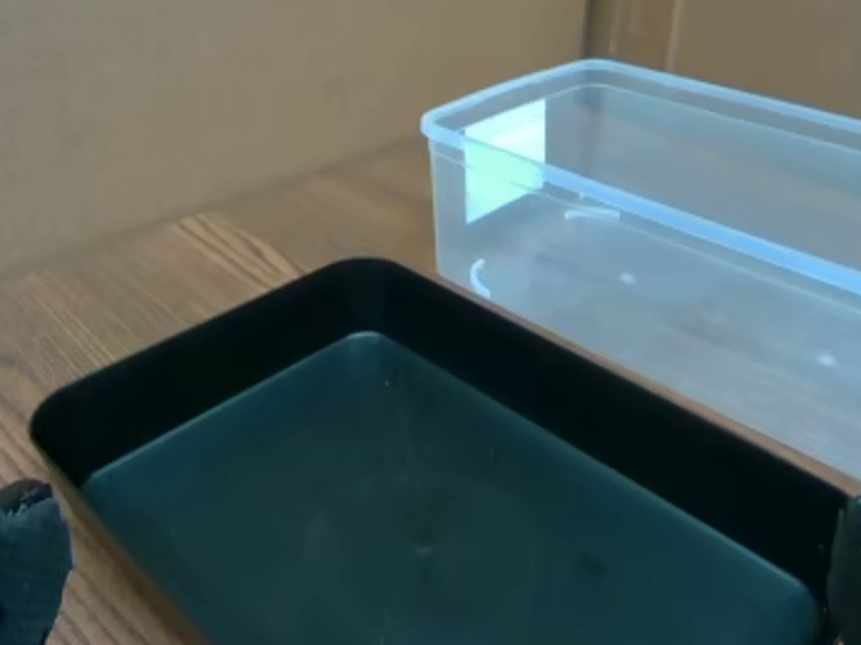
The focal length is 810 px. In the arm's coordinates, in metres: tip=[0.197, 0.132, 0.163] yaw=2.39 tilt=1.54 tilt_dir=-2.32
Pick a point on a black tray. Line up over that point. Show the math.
Black tray: at (429, 489)
Where the gripper would land: below the picture
Gap right in the picture ≈ -0.001 m
Gap up in the picture ≈ 0.181 m
Picture right, in the arm's axes = (cos(yaw), sin(yaw)) = (cos(2.39), sin(2.39)) = (-0.731, 0.683)
Picture up, in the arm's axes = (-sin(yaw), cos(yaw)) = (-0.683, -0.731)
Move = gap right · picture right + gap up · picture up = -0.001 · (-0.731, 0.683) + 0.181 · (-0.683, -0.731) = (-0.123, -0.133) m
New position = tip + move = (0.197, 0.132) + (-0.123, -0.133) = (0.074, -0.001) m
Length of the move = √((-0.123)² + (-0.133)²) = 0.181 m
Lined up before moving (within 0.02 m)? 0.181 ≥ 0.02, so no
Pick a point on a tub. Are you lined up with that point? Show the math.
Tub: at (777, 290)
Where the gripper would land: below the picture
Gap right in the picture ≈ 0.136 m
Gap up in the picture ≈ 0.215 m
Picture right, in the arm's axes = (cos(yaw), sin(yaw)) = (cos(2.39), sin(2.39)) = (-0.731, 0.683)
Picture up, in the arm's axes = (-sin(yaw), cos(yaw)) = (-0.683, -0.731)
Move = gap right · picture right + gap up · picture up = 0.136 · (-0.731, 0.683) + 0.215 · (-0.683, -0.731) = (-0.246, -0.064) m
New position = tip + move = (0.197, 0.132) + (-0.246, -0.064) = (-0.049, 0.068) m
Length of the move = √((-0.246)² + (-0.064)²) = 0.254 m
Lined up (within 0.02 m)? 0.254 ≥ 0.02, so no
